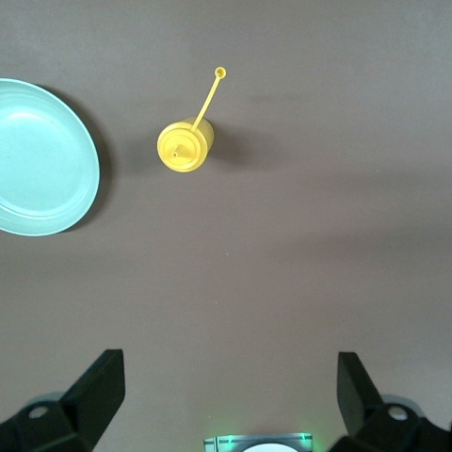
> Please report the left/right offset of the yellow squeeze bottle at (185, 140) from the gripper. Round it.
Left 2 in
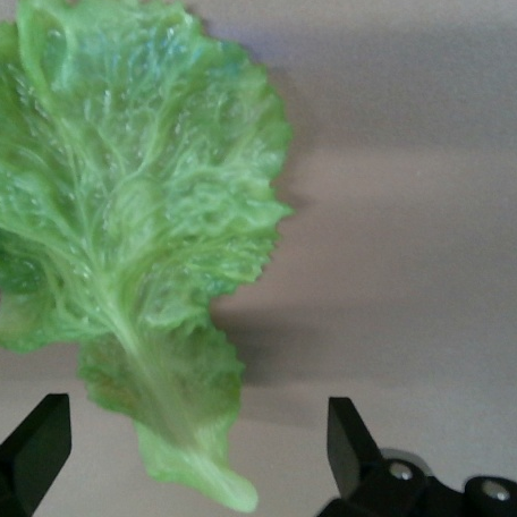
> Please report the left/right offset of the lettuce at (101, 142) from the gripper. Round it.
Left 1 in
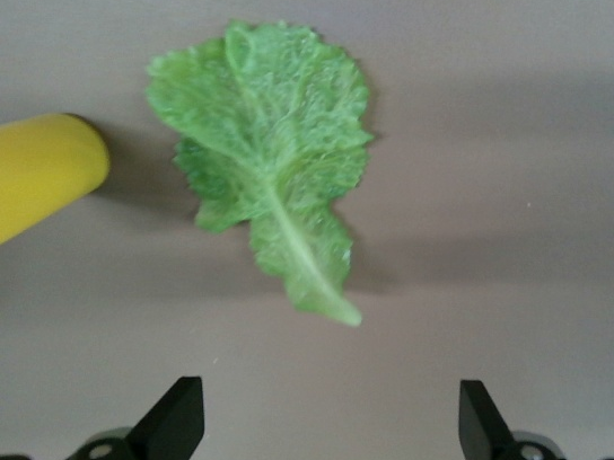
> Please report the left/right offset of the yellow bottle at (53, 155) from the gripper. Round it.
Left 6 in
